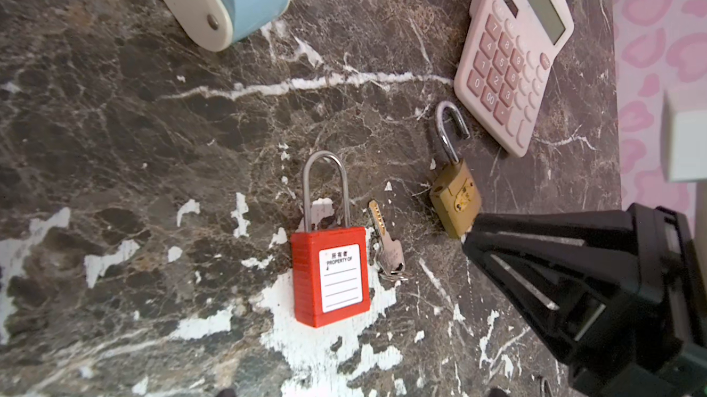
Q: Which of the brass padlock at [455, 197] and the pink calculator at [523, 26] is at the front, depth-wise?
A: the brass padlock
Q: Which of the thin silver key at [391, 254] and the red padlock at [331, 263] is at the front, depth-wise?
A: the red padlock
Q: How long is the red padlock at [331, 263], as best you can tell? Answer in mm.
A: 91 millimeters
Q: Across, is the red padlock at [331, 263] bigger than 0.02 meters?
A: yes
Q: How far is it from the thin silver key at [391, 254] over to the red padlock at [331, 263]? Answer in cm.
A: 6.4 centimeters
